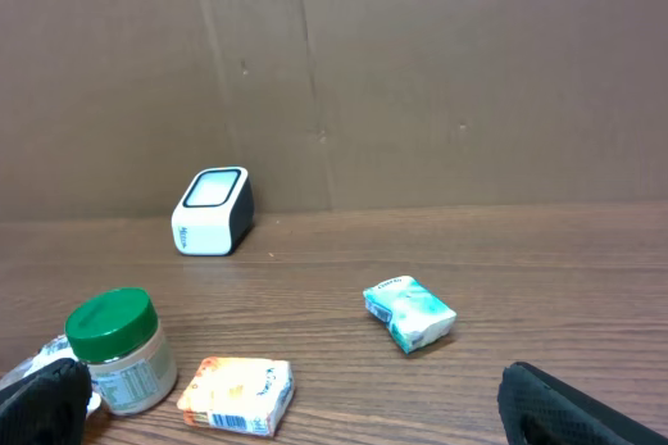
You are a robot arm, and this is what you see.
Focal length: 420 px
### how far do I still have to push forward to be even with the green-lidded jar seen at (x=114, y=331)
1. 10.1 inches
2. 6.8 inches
2. 6.8 inches

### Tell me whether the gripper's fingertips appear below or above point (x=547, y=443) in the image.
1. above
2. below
1. above

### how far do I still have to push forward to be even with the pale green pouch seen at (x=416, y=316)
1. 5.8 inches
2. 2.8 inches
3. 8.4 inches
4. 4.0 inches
3. 8.4 inches

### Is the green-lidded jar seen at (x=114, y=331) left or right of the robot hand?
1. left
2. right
1. left

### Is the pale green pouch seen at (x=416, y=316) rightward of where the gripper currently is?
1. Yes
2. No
1. Yes

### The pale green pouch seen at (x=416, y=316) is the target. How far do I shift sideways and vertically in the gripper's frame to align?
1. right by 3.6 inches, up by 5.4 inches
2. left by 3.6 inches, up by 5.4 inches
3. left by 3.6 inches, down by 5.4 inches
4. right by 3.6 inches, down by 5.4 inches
4. right by 3.6 inches, down by 5.4 inches

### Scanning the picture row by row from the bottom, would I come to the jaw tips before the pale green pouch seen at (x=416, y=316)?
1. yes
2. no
1. yes

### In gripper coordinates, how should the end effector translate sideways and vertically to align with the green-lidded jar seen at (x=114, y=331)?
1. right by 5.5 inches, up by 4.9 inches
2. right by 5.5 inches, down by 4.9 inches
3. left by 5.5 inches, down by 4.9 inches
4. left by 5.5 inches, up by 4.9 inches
3. left by 5.5 inches, down by 4.9 inches

